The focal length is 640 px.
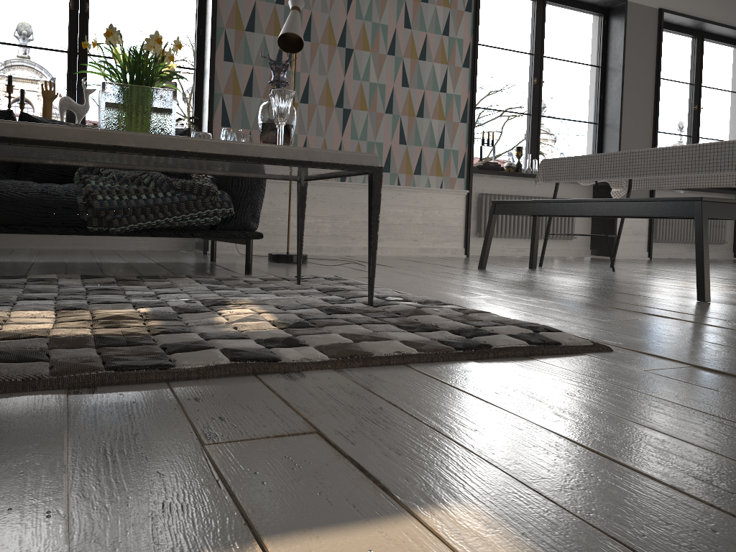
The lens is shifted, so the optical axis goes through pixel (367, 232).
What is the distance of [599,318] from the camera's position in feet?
6.98

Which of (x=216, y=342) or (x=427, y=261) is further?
(x=427, y=261)

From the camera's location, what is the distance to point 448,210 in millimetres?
5612

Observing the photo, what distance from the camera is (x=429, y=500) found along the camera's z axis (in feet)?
2.21

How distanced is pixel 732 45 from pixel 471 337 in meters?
7.58

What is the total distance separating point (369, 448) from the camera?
0.82 metres

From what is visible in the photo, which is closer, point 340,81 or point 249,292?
point 249,292

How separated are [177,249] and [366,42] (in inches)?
88.6

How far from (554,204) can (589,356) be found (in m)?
2.29

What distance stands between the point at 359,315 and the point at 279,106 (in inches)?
32.5

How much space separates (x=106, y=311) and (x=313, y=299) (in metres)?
0.66

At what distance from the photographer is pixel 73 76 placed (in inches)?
176

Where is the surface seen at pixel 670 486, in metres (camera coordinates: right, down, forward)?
(0.35, 0.29, 0.74)

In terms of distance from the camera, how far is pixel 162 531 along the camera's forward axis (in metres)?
0.59

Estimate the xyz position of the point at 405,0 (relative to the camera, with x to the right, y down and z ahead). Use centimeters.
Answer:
(31, -196, 536)

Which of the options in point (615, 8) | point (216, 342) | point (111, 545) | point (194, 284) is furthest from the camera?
point (615, 8)

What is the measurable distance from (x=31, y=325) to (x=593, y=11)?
6.40m

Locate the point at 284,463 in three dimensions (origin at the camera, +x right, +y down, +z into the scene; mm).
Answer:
(-101, 278, 765)

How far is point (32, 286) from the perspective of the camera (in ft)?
7.28

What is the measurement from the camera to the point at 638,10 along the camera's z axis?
21.4 ft

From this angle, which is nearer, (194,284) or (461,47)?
(194,284)

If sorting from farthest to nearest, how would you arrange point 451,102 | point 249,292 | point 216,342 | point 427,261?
point 451,102
point 427,261
point 249,292
point 216,342

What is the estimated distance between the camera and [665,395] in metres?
1.14
